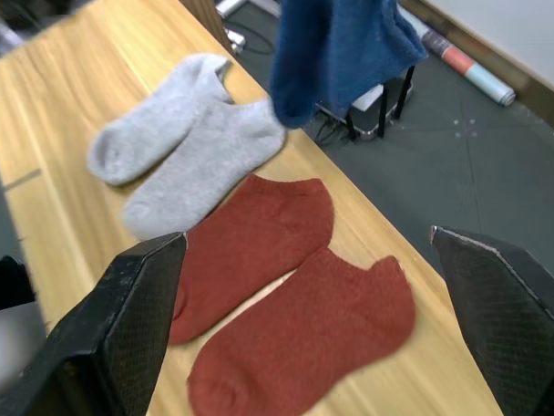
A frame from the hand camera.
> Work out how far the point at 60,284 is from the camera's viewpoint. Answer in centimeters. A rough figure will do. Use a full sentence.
From where the picture was taken, the point at 60,284 is about 33 centimeters away.
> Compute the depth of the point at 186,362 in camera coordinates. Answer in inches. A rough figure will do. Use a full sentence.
From the viewpoint of this photo, the point at 186,362 is 11 inches away.
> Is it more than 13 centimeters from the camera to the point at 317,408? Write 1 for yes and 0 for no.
1
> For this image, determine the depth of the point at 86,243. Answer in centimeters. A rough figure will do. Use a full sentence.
The estimated depth of the point at 86,243 from the camera is 35 centimeters.
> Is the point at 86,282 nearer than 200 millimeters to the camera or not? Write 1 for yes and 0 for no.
0
